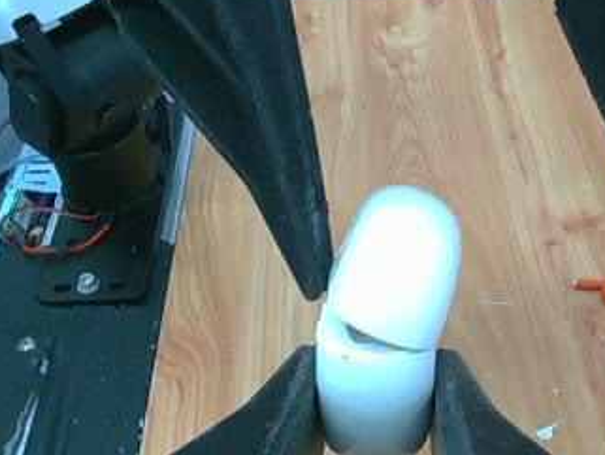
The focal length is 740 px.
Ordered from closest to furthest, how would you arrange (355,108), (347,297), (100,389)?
(347,297) < (100,389) < (355,108)

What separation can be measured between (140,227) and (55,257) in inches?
2.25

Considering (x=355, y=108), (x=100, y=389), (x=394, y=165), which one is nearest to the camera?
(x=100, y=389)

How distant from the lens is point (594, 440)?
383 millimetres

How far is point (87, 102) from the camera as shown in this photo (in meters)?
0.441

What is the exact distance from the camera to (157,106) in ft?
1.882

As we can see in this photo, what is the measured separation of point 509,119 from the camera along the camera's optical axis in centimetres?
57.8

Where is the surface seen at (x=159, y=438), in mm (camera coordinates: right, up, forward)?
(-79, -118, 417)

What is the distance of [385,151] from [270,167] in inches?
17.49

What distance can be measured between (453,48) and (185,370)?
381mm

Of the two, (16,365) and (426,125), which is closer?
(16,365)

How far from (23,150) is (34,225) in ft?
0.283

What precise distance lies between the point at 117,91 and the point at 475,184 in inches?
9.89

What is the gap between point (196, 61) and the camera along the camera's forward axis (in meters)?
0.157

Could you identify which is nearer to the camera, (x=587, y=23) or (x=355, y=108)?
(x=587, y=23)

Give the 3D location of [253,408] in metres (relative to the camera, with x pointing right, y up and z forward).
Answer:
(-0.007, -0.027, 0.110)

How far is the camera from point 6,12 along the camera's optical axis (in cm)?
42.1

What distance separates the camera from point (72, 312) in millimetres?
483

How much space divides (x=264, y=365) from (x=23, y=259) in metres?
0.189

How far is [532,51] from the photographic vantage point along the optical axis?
64.0 cm

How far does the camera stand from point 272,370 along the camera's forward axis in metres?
0.439

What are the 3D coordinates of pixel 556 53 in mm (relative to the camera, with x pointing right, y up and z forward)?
(226, 155, 635)

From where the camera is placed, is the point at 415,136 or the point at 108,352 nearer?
the point at 108,352
